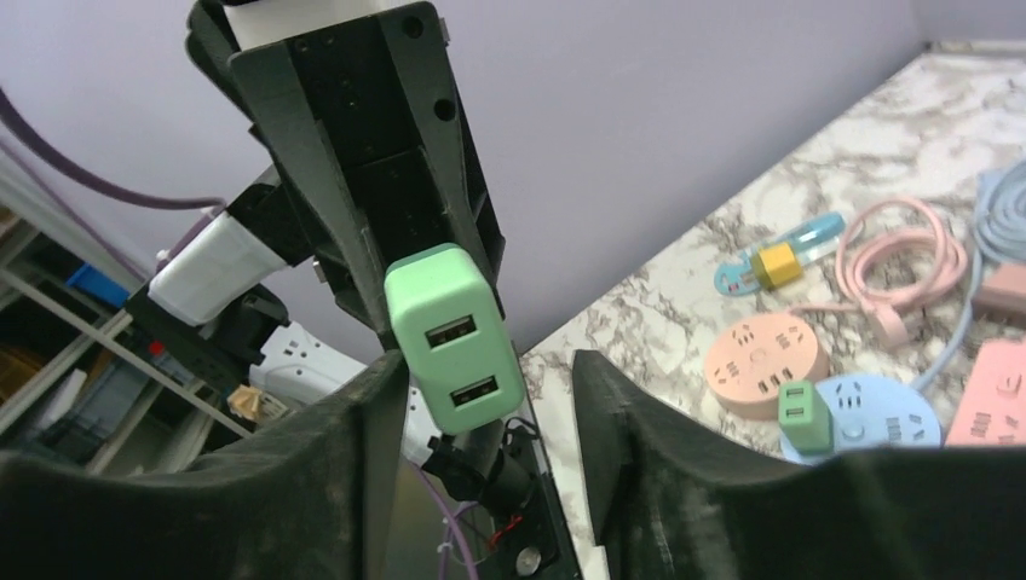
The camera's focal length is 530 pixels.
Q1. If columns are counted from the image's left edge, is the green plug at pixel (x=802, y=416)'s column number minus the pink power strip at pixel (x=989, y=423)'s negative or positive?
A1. negative

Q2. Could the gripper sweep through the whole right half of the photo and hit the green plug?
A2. yes

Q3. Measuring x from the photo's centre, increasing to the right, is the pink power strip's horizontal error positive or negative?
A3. positive

